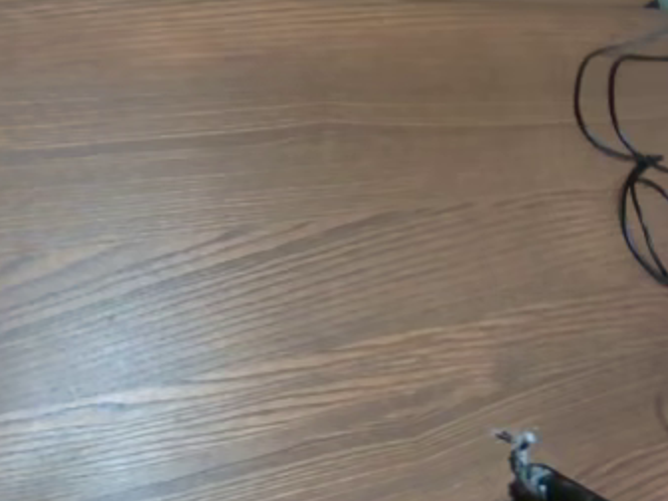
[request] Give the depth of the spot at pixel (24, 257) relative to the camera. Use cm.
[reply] approximately 48.0 cm
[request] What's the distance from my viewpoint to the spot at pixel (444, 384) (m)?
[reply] approximately 0.628 m
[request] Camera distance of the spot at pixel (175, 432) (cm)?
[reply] approximately 49.3 cm
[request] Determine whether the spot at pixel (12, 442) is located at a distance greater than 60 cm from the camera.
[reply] no
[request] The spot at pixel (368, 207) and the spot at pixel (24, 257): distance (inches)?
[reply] approximately 13.0 in
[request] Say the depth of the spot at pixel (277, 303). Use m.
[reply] approximately 0.573 m
